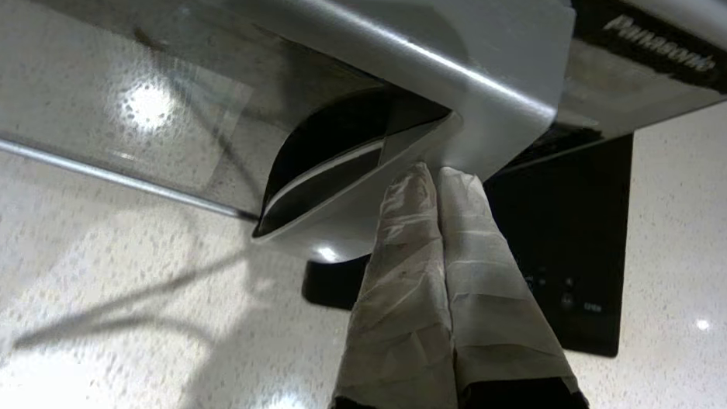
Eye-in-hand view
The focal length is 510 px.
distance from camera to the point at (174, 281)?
About 328 mm.
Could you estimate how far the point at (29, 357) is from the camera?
About 291 mm.
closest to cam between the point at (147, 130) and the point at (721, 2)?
The point at (721, 2).
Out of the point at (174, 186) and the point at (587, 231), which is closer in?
The point at (174, 186).
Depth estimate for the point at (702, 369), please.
About 539 mm.
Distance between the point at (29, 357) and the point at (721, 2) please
About 357 mm.
